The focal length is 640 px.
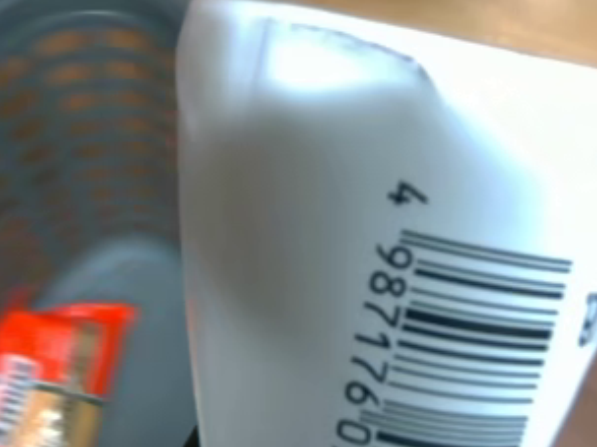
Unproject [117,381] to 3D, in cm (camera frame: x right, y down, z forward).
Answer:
(-13.2, 11.5, 48.3)

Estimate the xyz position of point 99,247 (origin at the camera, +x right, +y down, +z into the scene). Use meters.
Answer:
(-0.158, 0.018, 0.519)

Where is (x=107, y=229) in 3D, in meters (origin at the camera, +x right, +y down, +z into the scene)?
(-0.151, 0.004, 0.515)

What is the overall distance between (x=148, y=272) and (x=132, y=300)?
0.026 m

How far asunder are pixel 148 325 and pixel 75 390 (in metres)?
0.078

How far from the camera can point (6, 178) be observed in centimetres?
39.7

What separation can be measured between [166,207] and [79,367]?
136 mm

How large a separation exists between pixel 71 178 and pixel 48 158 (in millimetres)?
34

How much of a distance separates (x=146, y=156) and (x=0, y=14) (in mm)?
157

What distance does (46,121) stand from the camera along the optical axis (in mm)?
395

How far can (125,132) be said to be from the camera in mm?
442

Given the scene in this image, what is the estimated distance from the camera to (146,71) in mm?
405

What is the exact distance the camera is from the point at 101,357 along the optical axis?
18.49 inches

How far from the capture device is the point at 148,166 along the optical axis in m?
0.477

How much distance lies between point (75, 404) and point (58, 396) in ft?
0.043

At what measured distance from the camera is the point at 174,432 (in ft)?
1.540

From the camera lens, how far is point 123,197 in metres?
0.497

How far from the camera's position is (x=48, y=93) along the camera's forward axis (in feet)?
1.256
